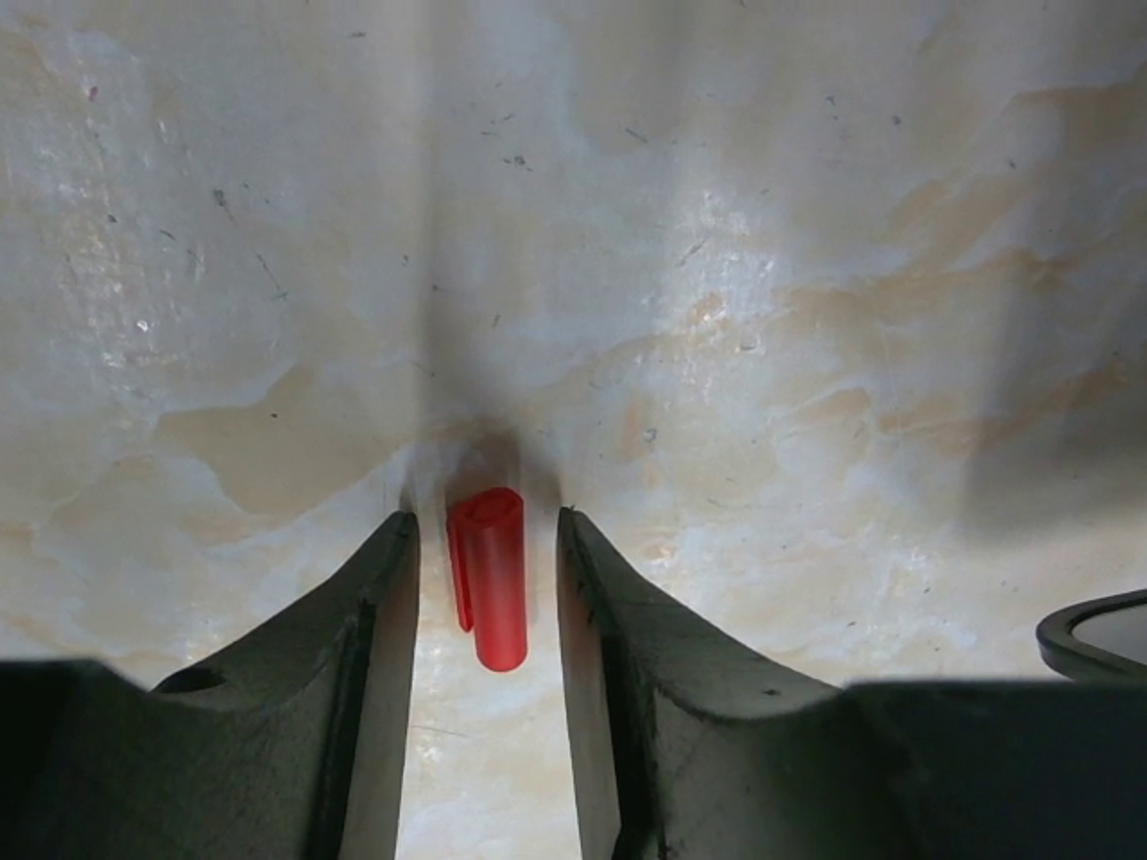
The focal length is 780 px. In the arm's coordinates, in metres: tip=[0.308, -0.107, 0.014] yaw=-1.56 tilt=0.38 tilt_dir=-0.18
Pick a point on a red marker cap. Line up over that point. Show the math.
Red marker cap: pixel (488, 515)
Where the gripper would land: (487, 530)
Error right in the image ≈ 0.000 m
Error up in the image ≈ 0.004 m
Image right, in the arm's axes = (cos(yaw), sin(yaw)) = (cos(-1.56), sin(-1.56)) = (0.011, -1.000)
Image up, in the arm's axes = (-sin(yaw), cos(yaw)) = (1.000, 0.011)
Move = error right * image right + error up * image up = 0.000 * (0.011, -1.000) + 0.004 * (1.000, 0.011) = (0.004, 0.000) m
Goal = tip + move = (0.308, -0.107) + (0.004, 0.000) = (0.312, -0.107) m
Distance to move = sqrt(0.004^2 + 0.000^2) = 0.004 m
Lined up before the move (within 0.02 m)? 0.004 < 0.02, so yes
